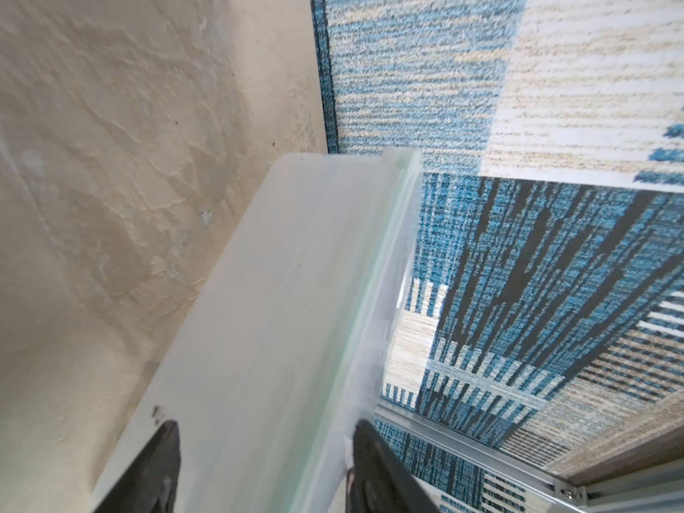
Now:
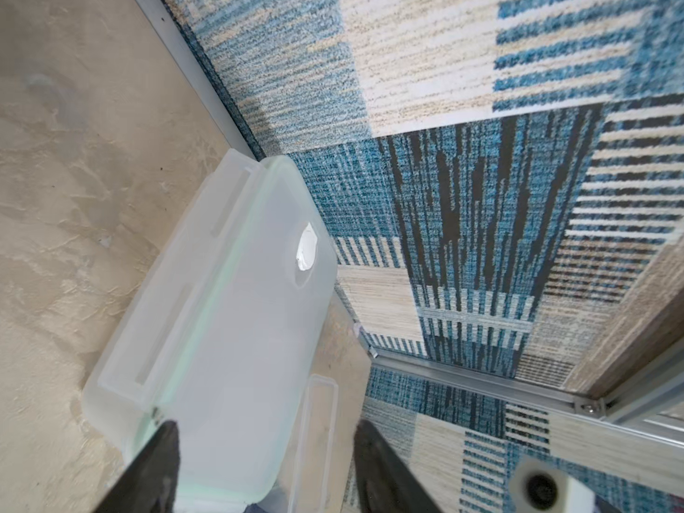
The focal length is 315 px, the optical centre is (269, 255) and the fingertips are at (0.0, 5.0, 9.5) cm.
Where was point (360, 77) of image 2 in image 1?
[500, 105]
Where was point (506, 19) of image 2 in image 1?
out of view
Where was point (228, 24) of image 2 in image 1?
[374, 1]
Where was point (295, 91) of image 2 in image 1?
[413, 101]
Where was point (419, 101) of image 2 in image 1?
[554, 149]
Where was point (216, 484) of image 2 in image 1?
out of view
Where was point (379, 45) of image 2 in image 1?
[543, 75]
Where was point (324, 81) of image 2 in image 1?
[455, 99]
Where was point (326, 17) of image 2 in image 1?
[498, 26]
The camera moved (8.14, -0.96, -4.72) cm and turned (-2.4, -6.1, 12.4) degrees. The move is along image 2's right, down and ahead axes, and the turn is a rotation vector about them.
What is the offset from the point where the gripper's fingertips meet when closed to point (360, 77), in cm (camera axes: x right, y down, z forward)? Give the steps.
Match in image 1: (500, 105)
Lens distortion: small
With the camera's turn undone = (500, 105) rotated by (2.4, 6.1, -12.4) degrees = (518, 19)
Disparity in x = 518 - 360 = 158 px
Pixels from centre = 518 - 269 = 249 px
Depth = (focal length * move right - pixels from centre * move ahead) / disparity = (315 * 8.14 - 249 * (-4.72)) / 158 = (2564.1 - (-1175.28)) / 158 = 3739.38 / 158 = 23.7 cm
Right of the camera ≈ 6.9 cm
Down from the camera ≈ -12.6 cm
From the fingertips = (right, down, depth) - fingertips = (6.9, -12.6, 23.7) - (0.0, 5.0, 9.5) = (6.9, -17.6, 14.2) cm
Between the fingers? no
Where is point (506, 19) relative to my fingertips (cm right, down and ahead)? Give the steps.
Match in image 1: out of view, so can't triangulate
Estimated depth ≈ 17.2 cm
Right of the camera ≈ 13.1 cm
Down from the camera ≈ -12.1 cm
From the fingertips = (right, down, depth) - fingertips = (13.1, -12.1, 17.2) - (0.0, 5.0, 9.5) = (13.1, -17.1, 7.7) cm
Between the fingers? no
